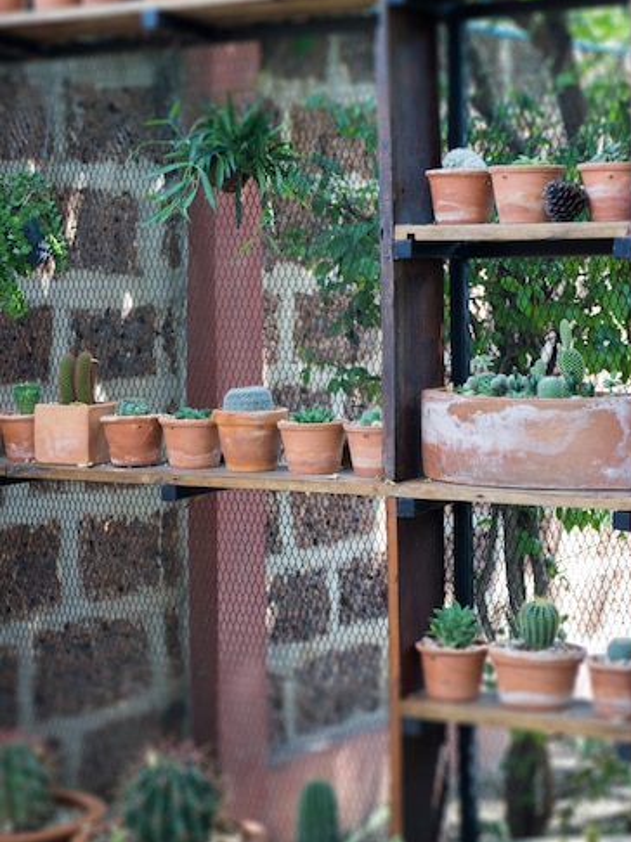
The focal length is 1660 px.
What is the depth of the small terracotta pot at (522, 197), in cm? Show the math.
Edge pixels: (489, 171), (564, 171)
Real span: about 17.4 cm
Apparent span = 564 - 489 = 75 px
Distance from the camera = focal length * real span / apparent span = 1660 * 17.4 / 75 = 385.1 cm
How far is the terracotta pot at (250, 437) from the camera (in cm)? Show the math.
Edge pixels: (213, 413), (287, 413)
Real span: about 18.1 cm
Apparent span = 287 - 213 = 74 px
Distance from the camera = focal length * real span / apparent span = 1660 * 18.1 / 74 = 406.0 cm
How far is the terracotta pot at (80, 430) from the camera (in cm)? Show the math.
Edge pixels: (33, 413), (114, 413)
Real span: about 20.7 cm
Apparent span = 114 - 33 = 81 px
Distance from the camera = focal length * real span / apparent span = 1660 * 20.7 / 81 = 424.2 cm
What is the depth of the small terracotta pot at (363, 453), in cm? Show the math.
Edge pixels: (363, 425), (363, 478)
Real span: about 12.7 cm
Apparent span = 478 - 425 = 53 px
Distance from the camera = focal length * real span / apparent span = 1660 * 12.7 / 53 = 397.8 cm
